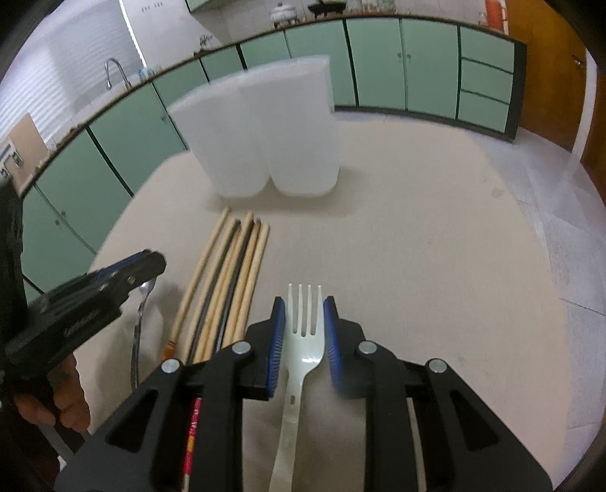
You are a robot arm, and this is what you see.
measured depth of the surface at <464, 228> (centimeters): 15.9
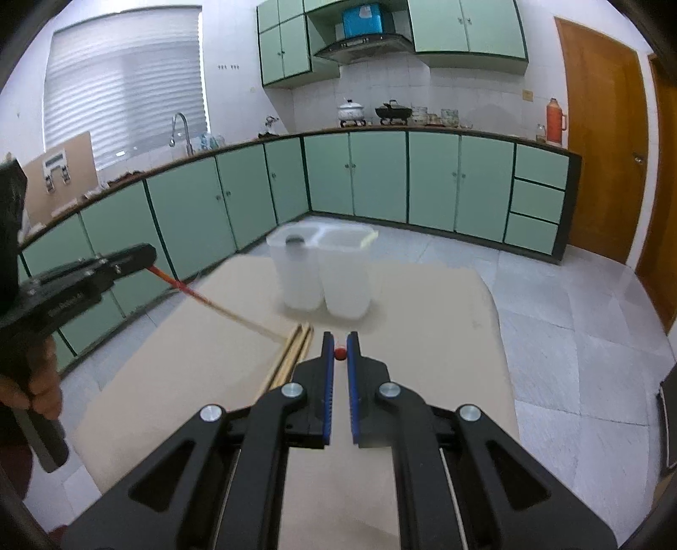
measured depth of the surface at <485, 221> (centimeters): 151.7
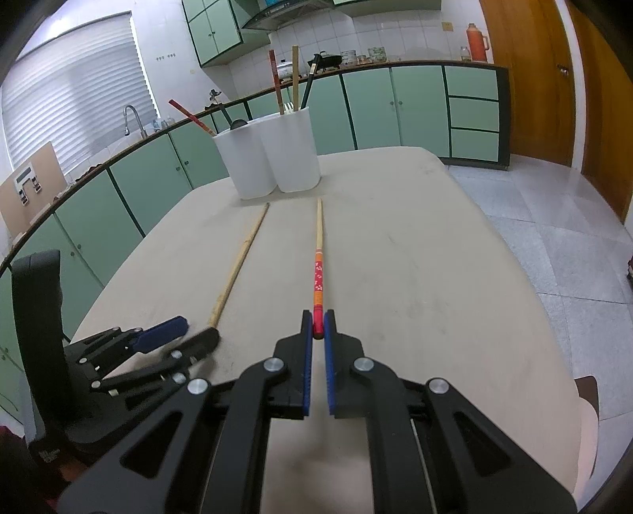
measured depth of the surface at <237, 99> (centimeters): 226.0
